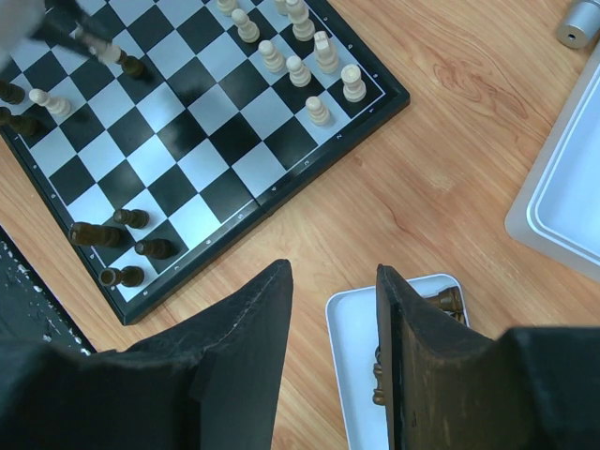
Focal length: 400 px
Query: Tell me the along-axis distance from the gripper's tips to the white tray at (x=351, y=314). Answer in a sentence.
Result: Measured along the approach axis, the fingertips are short of the white tray at (x=351, y=314) by 61mm.
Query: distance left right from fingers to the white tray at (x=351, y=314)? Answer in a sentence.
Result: To be in line with the white tray at (x=351, y=314), the fingertips should slide 8mm to the right.
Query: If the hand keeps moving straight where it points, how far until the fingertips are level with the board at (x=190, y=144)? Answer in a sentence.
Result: Along where the gripper points, the separation between its tips and the board is 170mm.
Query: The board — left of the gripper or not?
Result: yes
